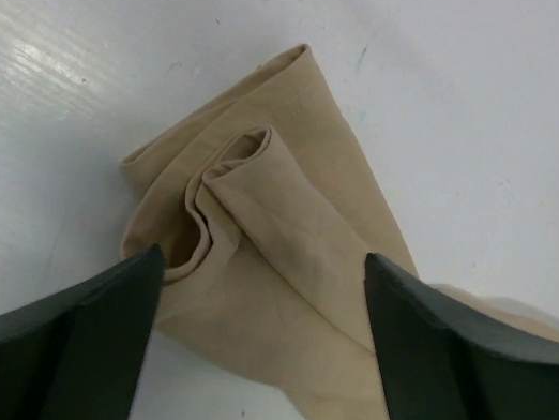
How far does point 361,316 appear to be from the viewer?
0.25 metres

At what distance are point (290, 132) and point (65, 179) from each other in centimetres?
10.9

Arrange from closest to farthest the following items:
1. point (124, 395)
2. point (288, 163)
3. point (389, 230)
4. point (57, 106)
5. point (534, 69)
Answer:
point (124, 395) < point (57, 106) < point (288, 163) < point (389, 230) < point (534, 69)

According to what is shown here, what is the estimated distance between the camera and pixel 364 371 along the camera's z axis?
0.27 meters

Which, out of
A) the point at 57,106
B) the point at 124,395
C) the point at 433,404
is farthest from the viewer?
the point at 57,106

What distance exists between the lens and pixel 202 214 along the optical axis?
0.635 ft

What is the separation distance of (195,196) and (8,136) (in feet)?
0.26

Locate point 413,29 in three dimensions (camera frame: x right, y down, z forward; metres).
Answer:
(0.084, -0.112, 0.259)

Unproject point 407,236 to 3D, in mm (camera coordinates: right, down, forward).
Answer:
(88, 18, 287)

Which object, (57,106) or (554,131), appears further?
(554,131)

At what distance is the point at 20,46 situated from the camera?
6.55 inches

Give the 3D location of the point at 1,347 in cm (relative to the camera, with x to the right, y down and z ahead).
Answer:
(-4.3, 2.2, 6.5)

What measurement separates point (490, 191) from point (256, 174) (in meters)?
0.21

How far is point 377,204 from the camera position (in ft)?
0.83

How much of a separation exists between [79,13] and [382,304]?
0.547 ft

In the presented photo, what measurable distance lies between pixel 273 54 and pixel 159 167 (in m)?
0.09

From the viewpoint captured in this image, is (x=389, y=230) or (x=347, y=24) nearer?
(x=347, y=24)

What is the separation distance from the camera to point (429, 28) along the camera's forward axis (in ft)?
0.87

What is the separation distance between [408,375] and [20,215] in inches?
6.49

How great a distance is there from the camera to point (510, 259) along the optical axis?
0.35 metres

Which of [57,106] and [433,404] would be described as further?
[57,106]

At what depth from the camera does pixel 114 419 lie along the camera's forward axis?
10.8 centimetres

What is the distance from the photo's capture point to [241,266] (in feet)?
0.73
